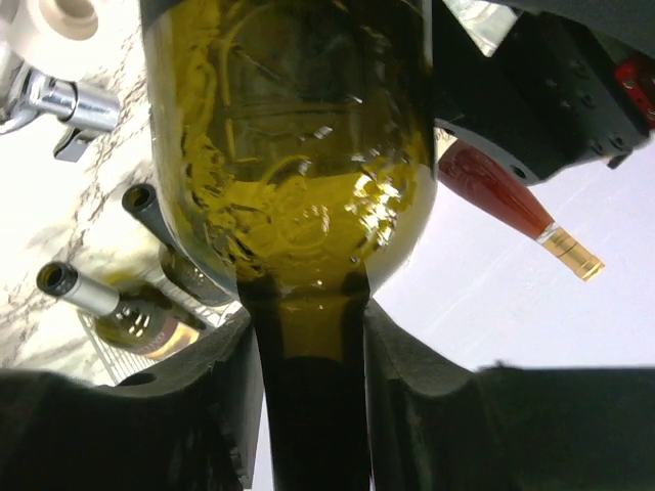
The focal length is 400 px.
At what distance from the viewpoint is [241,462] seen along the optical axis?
0.310ft

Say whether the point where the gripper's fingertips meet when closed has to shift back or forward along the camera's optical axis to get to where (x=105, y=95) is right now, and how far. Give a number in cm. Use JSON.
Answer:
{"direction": "forward", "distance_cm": 11.9}

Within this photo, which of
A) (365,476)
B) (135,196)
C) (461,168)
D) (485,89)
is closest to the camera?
(365,476)

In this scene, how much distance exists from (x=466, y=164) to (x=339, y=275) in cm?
43.8

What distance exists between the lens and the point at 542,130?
14.1cm

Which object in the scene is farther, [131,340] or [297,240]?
[131,340]

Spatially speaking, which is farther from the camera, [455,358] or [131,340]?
[455,358]

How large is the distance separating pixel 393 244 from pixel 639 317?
62.8 centimetres

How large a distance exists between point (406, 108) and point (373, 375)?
2.53 inches

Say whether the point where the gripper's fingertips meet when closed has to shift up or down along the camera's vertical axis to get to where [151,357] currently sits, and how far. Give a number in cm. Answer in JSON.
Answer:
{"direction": "down", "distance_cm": 10.2}

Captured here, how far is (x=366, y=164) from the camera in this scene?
95mm

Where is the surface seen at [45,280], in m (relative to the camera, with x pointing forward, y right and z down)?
(0.315, -0.227, 0.026)

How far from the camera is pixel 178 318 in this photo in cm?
44.4

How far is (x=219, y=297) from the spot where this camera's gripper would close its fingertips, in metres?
0.320

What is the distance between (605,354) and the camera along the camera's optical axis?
56.3 centimetres

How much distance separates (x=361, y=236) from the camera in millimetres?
100

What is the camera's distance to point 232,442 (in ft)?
0.288

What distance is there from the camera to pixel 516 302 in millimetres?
618

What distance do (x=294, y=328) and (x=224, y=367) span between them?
0.027 meters

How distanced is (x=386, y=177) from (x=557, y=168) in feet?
0.264

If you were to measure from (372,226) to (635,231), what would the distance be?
0.662 meters

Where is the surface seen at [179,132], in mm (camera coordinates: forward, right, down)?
(95, -36, -28)

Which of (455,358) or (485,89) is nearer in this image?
(485,89)

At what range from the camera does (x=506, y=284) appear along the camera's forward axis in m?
0.630

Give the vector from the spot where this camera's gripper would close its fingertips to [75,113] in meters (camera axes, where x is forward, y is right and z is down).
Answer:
(0.103, -0.157, -0.106)

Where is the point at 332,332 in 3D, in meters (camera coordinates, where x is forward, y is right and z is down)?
(0.107, 0.000, 0.023)

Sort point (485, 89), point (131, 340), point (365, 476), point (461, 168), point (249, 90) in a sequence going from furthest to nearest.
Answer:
point (461, 168) → point (131, 340) → point (485, 89) → point (365, 476) → point (249, 90)
